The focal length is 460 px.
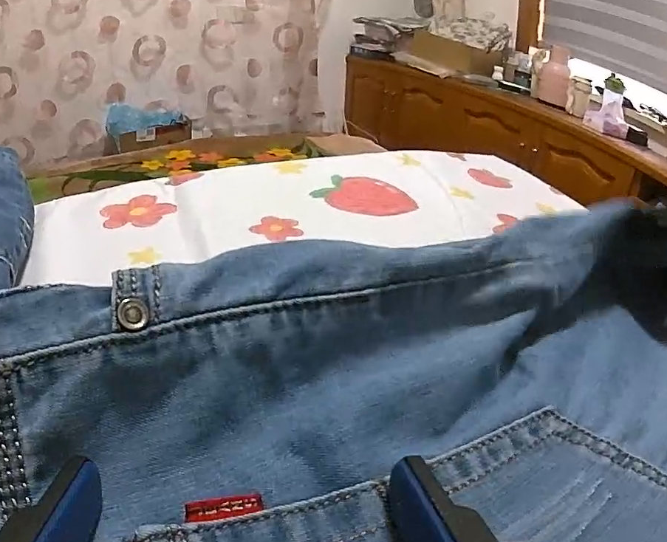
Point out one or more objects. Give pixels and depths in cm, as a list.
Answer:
- wooden cabinet (500,128): 152.6 cm
- bed (256,202): 34.5 cm

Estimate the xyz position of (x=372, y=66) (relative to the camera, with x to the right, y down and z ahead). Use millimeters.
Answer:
(216, -960, 2024)

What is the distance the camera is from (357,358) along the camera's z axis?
0.14m

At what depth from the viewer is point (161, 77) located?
1.76 metres

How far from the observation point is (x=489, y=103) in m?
1.54

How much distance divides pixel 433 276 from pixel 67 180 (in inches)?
48.32

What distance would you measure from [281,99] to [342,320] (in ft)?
6.85

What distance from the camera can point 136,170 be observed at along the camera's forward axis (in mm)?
1173

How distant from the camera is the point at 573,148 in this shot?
129.1 centimetres

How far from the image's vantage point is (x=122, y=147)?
1643 mm

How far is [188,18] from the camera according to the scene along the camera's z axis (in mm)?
1700

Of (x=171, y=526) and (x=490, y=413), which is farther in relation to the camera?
(x=490, y=413)

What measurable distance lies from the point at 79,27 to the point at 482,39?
161.9 cm

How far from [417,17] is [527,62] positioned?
0.73 meters

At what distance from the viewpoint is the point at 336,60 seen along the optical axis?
2120 mm

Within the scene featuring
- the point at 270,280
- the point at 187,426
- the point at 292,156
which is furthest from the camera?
the point at 292,156

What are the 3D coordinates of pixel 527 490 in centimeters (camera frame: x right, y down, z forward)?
(6.1, 6.1, 11.9)

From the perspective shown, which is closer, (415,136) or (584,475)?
(584,475)
